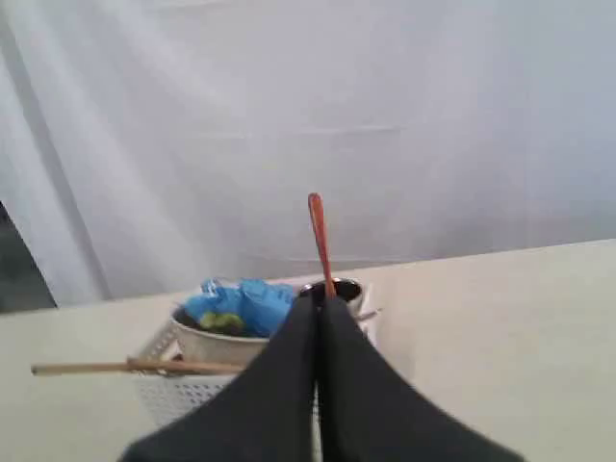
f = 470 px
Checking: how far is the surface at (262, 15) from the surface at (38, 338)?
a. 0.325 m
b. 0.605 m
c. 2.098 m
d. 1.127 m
b. 0.605 m
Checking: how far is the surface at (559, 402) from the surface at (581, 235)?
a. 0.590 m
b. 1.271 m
a. 0.590 m
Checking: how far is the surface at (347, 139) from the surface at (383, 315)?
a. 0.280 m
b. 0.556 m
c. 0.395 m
c. 0.395 m
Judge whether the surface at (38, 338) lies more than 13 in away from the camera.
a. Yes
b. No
a. Yes
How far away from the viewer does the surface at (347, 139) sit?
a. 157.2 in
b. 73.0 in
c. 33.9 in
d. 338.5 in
c. 33.9 in
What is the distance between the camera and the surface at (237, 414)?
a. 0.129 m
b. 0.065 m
b. 0.065 m
